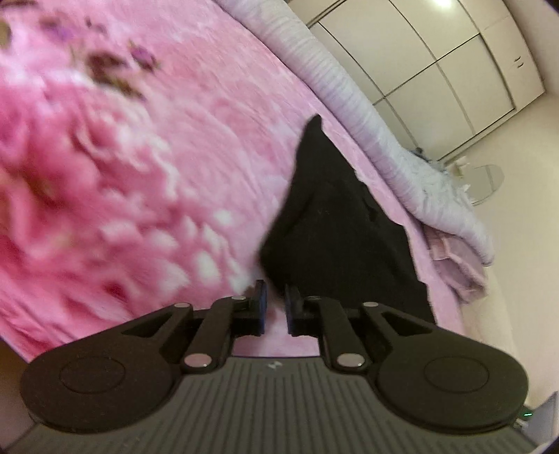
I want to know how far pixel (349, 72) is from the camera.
1811 mm
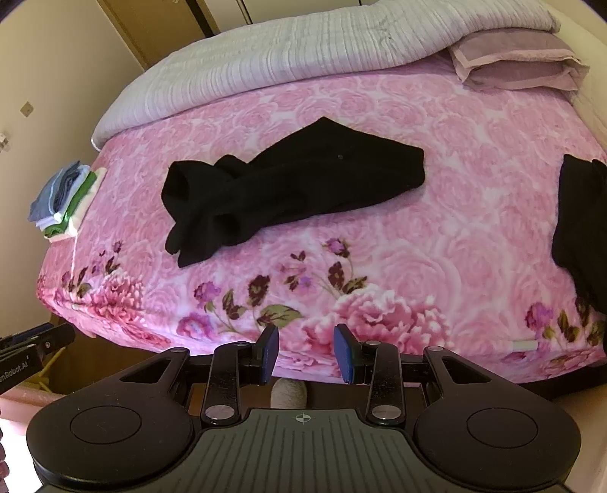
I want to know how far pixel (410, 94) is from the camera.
669 mm
